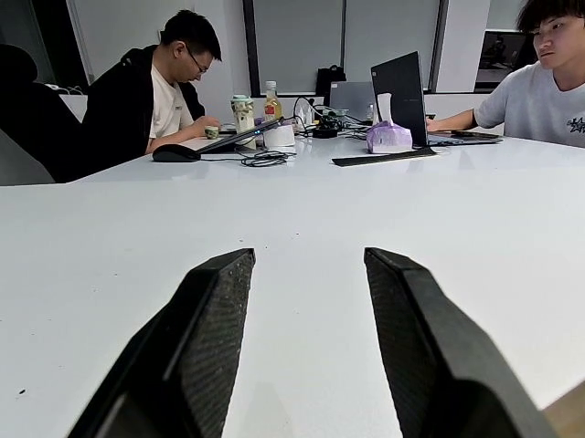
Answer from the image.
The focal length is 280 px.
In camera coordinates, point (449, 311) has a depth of 6 cm.
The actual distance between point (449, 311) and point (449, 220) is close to 30 cm.
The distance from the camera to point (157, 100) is 100 cm.
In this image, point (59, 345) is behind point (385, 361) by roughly 8 cm.
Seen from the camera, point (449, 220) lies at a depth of 32 cm.
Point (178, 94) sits 109 cm from the camera.
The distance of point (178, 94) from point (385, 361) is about 128 cm.
